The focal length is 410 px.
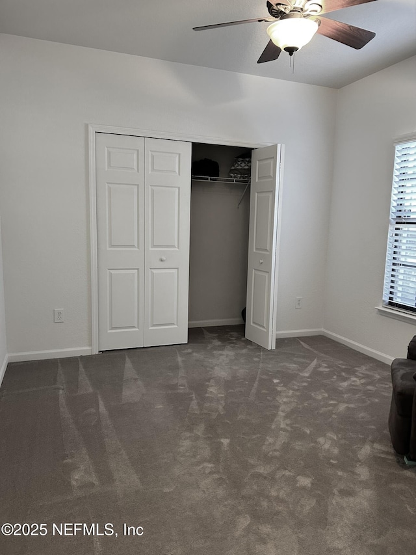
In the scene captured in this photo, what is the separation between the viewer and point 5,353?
357 centimetres

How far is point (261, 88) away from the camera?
425 centimetres

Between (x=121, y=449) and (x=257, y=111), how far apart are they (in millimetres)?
3490

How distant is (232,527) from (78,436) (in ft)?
3.77

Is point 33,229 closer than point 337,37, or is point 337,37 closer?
point 337,37

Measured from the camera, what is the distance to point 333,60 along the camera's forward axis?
12.2 feet

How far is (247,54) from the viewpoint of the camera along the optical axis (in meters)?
3.63

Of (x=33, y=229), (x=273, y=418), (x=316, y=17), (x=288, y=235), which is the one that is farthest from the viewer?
(x=288, y=235)

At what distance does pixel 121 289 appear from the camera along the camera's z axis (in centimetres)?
402

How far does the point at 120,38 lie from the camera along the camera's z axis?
3395mm

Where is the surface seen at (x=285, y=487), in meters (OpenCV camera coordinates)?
(0.39, 1.05, 2.05)

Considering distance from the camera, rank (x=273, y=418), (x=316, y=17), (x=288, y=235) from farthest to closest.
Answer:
(x=288, y=235) > (x=273, y=418) > (x=316, y=17)

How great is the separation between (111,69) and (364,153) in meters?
2.60

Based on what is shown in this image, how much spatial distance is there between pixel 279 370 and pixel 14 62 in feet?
11.4

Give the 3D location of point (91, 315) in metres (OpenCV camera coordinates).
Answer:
(-1.11, 0.37, 3.92)

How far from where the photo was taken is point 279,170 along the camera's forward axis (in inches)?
155

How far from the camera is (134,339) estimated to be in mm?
4125

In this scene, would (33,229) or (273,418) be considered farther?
(33,229)

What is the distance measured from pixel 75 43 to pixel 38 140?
89 centimetres

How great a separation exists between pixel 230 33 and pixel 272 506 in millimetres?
3250

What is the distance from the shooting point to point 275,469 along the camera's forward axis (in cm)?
220

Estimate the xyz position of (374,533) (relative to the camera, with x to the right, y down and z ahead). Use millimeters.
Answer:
(716, 1104, 1761)

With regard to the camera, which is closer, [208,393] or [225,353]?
[208,393]
